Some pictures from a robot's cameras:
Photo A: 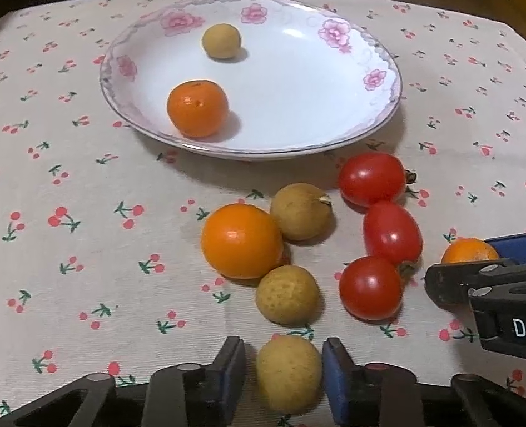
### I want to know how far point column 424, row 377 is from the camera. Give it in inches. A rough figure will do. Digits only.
7

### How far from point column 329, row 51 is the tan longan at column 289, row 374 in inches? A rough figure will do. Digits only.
9

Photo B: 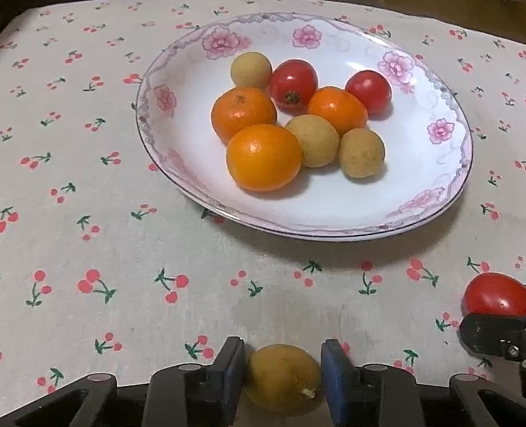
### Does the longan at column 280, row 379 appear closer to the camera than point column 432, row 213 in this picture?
yes

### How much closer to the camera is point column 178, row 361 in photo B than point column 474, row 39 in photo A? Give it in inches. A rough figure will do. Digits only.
8

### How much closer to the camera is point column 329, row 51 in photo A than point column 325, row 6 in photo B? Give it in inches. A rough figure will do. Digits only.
2

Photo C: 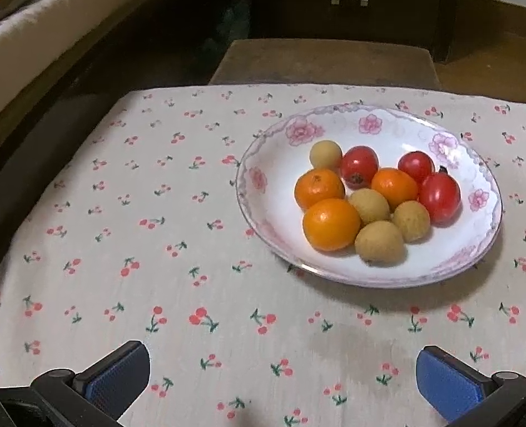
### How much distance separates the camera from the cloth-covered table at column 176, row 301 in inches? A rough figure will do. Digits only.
10

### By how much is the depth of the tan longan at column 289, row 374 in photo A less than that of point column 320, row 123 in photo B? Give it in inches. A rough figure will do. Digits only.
3

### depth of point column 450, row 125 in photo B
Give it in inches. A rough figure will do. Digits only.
9

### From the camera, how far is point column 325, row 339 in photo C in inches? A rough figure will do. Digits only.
9

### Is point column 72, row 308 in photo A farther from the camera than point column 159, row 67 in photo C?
no

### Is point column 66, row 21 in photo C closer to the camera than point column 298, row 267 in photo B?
no

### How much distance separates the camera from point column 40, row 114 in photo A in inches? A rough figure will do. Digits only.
10

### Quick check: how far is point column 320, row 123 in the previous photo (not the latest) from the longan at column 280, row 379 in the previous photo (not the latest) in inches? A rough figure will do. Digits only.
5

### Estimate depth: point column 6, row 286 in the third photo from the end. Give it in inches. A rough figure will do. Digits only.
7

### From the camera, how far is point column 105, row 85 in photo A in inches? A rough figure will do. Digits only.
9

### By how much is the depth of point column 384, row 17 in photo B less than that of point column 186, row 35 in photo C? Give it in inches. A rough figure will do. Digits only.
14

